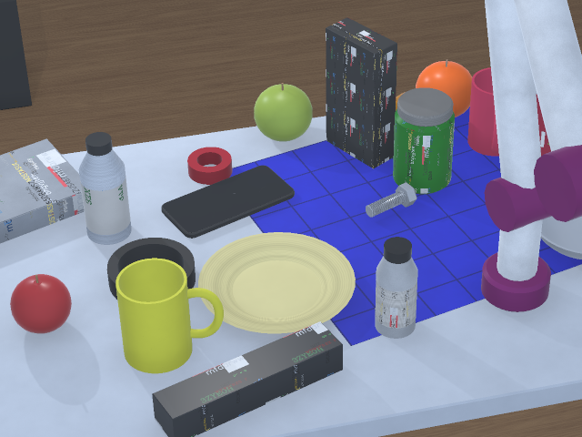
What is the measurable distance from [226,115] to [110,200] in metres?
1.604

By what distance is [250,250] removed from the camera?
5.601 ft

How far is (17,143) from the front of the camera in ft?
10.555

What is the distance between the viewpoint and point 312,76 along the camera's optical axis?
11.194 ft

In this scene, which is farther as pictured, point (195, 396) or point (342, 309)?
point (342, 309)

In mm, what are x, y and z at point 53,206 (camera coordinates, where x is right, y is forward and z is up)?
(-287, 1761, 15)

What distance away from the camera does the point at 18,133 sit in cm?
324.8

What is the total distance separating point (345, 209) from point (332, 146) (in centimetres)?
13.7

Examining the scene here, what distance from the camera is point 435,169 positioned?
5.838ft

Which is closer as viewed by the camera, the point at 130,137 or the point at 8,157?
the point at 8,157

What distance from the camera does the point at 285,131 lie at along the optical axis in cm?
186.7

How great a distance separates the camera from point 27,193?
177.5 cm

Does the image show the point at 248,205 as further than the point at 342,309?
Yes

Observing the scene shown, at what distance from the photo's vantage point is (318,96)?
334.3 centimetres

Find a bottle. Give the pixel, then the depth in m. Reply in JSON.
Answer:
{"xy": [396, 289], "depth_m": 1.556}

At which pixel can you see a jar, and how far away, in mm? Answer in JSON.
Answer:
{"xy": [424, 140], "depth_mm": 1751}

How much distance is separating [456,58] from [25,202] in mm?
1882

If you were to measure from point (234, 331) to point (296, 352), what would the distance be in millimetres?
109

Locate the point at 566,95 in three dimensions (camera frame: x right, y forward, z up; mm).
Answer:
(229, 1216, 103)
